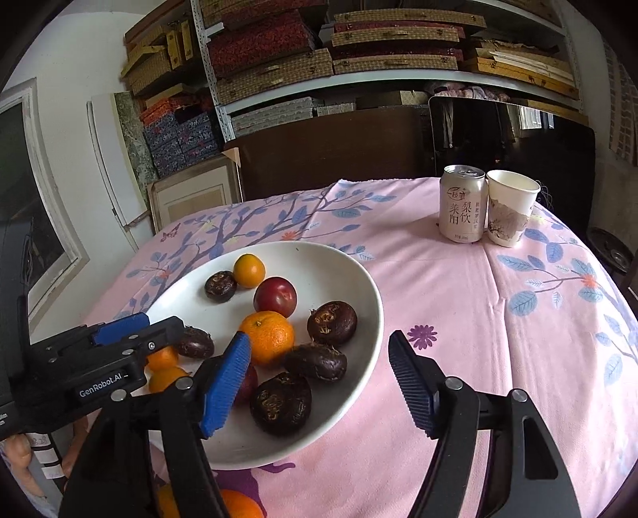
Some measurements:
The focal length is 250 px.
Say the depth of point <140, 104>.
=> 94.1 centimeters.
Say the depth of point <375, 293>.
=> 19.3 centimeters.
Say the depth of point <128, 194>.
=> 104.7 centimeters.
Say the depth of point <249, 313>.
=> 24.7 centimeters.
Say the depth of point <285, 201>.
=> 47.2 centimeters.
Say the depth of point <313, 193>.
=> 47.5 centimeters.
